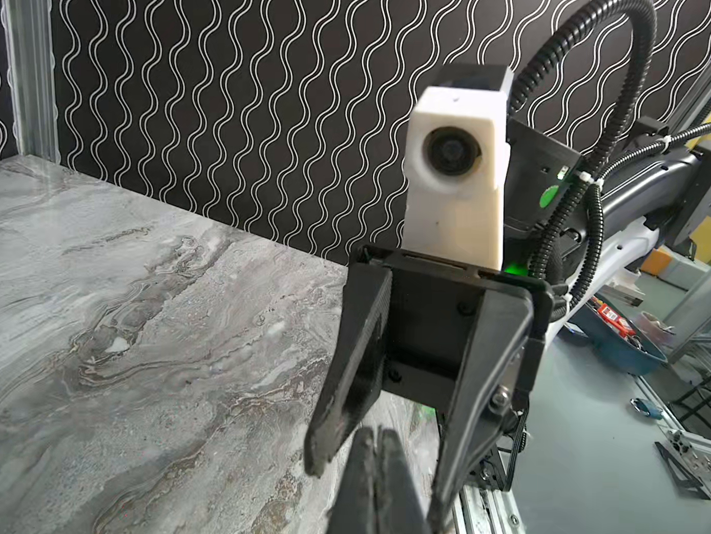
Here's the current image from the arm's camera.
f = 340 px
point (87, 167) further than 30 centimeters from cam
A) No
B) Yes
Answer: B
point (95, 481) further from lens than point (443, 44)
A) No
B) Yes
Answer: A
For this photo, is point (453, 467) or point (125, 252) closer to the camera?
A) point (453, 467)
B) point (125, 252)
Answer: A
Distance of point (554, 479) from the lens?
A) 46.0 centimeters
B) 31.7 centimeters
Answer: A
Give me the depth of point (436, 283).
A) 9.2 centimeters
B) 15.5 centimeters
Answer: B
